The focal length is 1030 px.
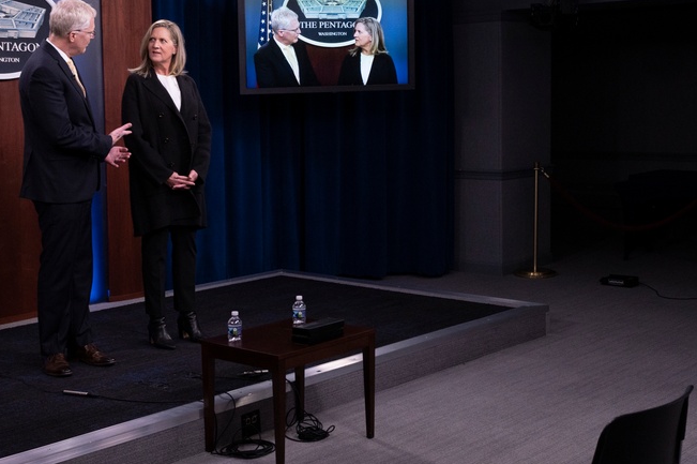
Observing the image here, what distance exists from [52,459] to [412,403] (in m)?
1.78

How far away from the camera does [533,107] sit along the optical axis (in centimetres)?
862

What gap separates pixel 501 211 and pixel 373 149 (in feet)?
3.87

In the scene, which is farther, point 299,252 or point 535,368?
point 299,252

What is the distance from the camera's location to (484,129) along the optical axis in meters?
8.38

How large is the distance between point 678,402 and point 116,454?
2.33 meters

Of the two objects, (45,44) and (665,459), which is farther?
(45,44)

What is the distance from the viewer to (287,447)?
438 cm

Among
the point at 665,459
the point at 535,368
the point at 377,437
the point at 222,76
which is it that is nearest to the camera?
the point at 665,459

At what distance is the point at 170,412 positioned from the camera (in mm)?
4312

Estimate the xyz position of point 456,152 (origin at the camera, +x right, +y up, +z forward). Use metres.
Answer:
(0.91, 0.66, 8.58)

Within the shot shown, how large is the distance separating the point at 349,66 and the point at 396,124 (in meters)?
0.79

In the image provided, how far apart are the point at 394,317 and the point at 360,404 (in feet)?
4.02

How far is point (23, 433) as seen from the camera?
4.13 metres

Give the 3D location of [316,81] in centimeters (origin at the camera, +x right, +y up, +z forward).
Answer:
(-23, 109, 749)

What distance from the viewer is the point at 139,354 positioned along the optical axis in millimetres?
5291

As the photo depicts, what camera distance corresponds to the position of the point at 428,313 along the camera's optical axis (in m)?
6.23

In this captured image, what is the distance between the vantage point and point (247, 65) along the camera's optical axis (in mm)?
7305

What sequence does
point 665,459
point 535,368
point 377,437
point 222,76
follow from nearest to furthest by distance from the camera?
1. point 665,459
2. point 377,437
3. point 535,368
4. point 222,76

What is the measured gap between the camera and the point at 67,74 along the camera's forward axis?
15.5ft

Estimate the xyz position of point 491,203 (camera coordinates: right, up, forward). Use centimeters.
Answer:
(118, 24, 839)

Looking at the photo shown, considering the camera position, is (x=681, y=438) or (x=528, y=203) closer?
(x=681, y=438)

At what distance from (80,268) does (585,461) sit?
2434 mm
